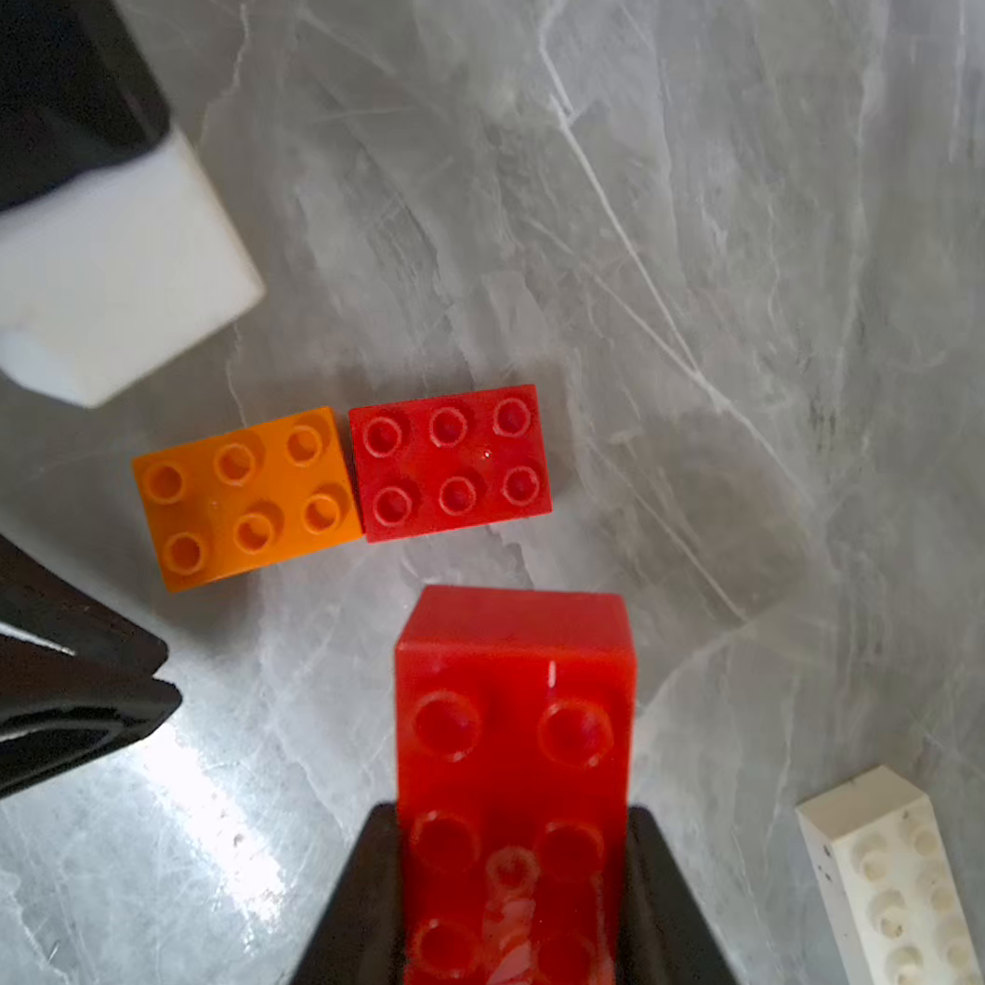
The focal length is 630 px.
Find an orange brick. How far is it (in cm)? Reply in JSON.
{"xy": [252, 493], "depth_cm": 15.2}
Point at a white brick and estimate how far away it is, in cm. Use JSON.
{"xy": [871, 833], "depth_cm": 17.6}
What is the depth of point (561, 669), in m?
0.081
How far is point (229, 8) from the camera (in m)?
0.169
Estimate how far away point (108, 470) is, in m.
0.167
